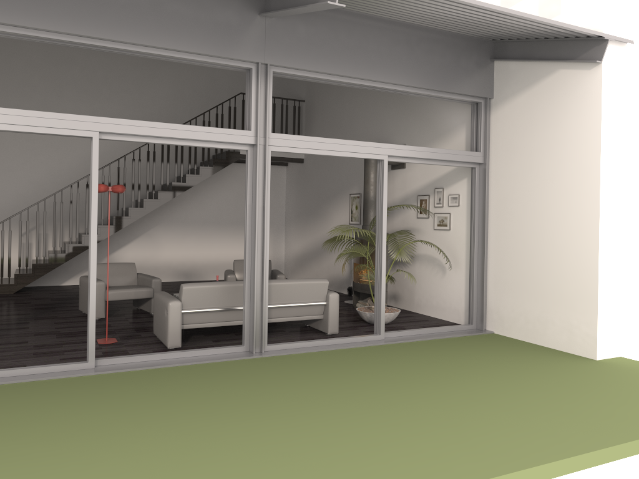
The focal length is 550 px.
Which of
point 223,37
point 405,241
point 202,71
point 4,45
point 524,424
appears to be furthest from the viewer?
point 202,71

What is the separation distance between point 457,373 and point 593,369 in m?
1.44

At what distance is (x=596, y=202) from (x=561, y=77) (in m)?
1.52

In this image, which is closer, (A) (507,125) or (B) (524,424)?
(B) (524,424)

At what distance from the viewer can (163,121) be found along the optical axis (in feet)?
42.6

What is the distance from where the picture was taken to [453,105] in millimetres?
7978

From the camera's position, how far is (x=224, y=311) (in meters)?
6.28

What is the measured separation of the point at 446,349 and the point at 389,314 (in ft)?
4.41

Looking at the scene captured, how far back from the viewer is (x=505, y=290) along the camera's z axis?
703 cm

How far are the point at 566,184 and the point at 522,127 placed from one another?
0.99 metres

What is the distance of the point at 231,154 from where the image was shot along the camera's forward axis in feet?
38.3

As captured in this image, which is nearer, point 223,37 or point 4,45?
point 223,37

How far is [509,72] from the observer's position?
23.1ft

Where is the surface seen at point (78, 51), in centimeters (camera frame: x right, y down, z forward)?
(-528, -366, 1215)

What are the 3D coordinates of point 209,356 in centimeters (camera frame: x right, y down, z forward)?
(-112, 141, 565)

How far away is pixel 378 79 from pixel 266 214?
2.11 m

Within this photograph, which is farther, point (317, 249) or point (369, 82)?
point (317, 249)

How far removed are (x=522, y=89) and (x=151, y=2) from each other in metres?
4.42

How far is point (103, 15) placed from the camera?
5088mm

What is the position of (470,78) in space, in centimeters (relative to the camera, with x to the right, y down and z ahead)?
(193, -179, 708)

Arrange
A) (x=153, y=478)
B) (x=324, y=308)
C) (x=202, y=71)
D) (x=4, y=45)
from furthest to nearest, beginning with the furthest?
(x=202, y=71) > (x=4, y=45) > (x=324, y=308) > (x=153, y=478)

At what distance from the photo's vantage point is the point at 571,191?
20.3 feet

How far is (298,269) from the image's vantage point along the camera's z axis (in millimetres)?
12592
